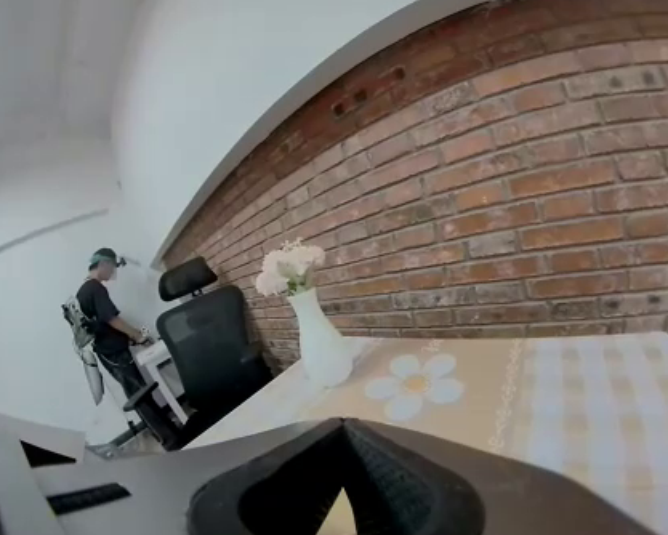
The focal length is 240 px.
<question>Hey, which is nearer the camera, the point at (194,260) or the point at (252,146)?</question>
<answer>point at (252,146)</answer>
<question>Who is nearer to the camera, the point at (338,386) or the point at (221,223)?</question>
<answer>point at (338,386)</answer>
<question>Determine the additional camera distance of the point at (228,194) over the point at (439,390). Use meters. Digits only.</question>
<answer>0.782</answer>
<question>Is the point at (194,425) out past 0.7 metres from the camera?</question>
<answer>yes</answer>
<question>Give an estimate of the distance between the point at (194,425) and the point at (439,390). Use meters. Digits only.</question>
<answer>1.268</answer>
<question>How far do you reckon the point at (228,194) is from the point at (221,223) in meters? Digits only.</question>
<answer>0.183</answer>
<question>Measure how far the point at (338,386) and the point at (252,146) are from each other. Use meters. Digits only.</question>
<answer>0.839</answer>
